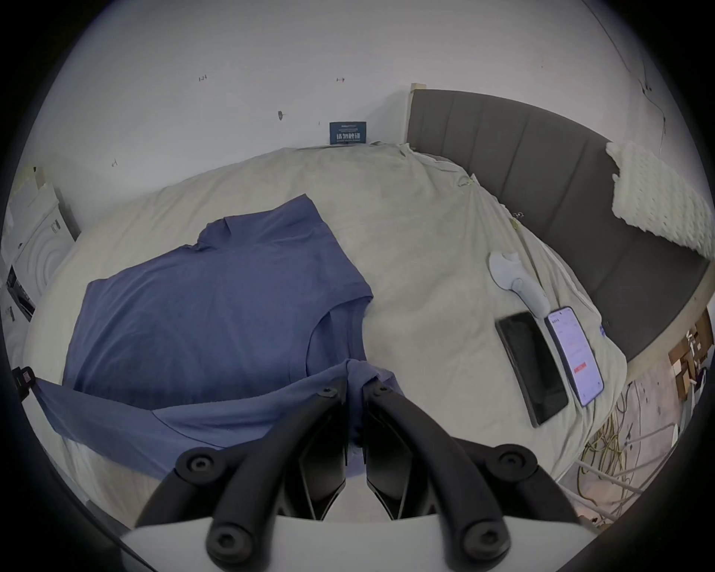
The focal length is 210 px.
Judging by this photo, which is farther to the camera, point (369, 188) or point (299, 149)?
point (299, 149)

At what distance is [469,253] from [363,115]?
901 millimetres

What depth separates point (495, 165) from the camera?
1.342 ft

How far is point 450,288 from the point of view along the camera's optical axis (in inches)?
10.87

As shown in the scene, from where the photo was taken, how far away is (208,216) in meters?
0.398

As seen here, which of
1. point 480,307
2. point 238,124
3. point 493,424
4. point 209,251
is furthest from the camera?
point 238,124

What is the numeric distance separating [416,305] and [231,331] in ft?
0.764

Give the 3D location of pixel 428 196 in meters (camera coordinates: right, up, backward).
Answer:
(0.160, 0.204, -0.435)

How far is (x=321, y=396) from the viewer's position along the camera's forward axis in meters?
0.082

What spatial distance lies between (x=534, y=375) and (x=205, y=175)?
112.0 cm

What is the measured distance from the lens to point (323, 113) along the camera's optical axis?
0.741 m

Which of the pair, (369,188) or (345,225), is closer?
(345,225)

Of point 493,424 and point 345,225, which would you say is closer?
point 493,424

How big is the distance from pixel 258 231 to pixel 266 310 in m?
0.155

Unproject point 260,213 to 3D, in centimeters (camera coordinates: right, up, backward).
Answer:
(-18.1, 13.7, -35.4)

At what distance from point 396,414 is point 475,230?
1.270ft

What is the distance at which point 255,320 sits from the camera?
236mm

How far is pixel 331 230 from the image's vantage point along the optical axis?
1.149 feet

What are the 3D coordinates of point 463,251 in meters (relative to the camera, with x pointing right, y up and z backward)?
(0.174, 0.058, -0.320)

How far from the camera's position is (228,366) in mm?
198

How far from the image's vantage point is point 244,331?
0.225m

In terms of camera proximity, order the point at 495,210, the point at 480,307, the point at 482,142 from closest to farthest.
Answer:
1. the point at 480,307
2. the point at 495,210
3. the point at 482,142

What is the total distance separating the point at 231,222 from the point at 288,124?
74.4cm
